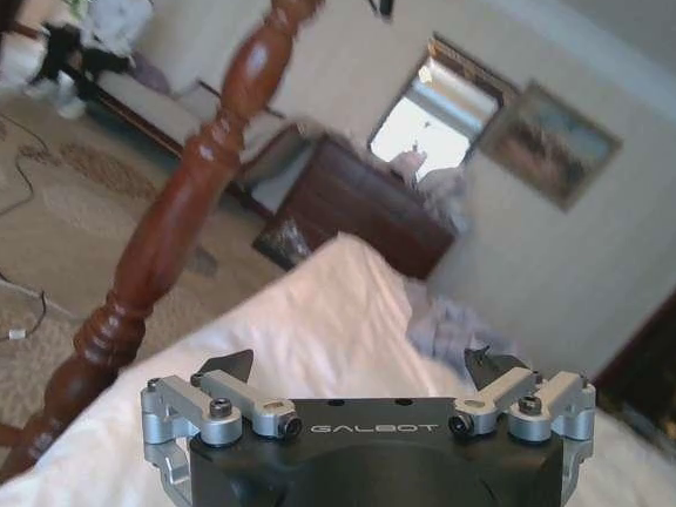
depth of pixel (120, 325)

75.4 centimeters.

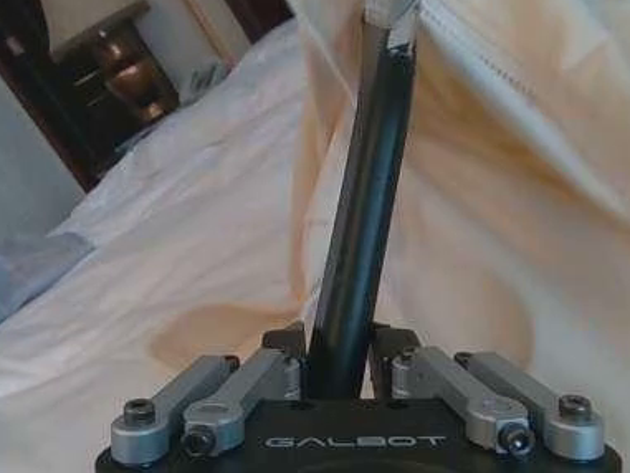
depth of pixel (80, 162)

365.2 centimeters.

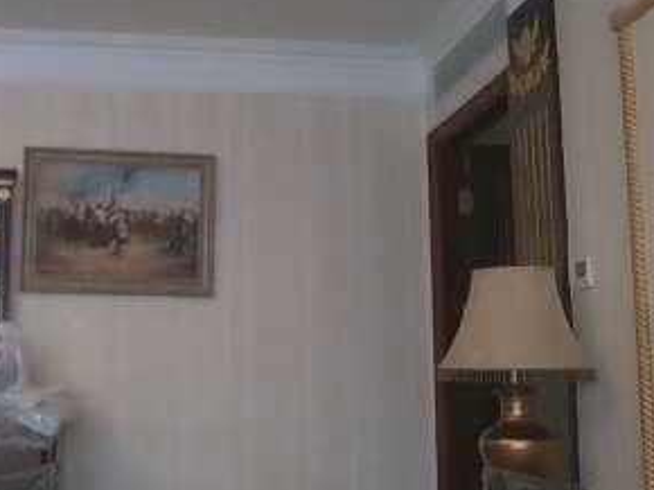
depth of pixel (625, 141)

249.7 centimeters.

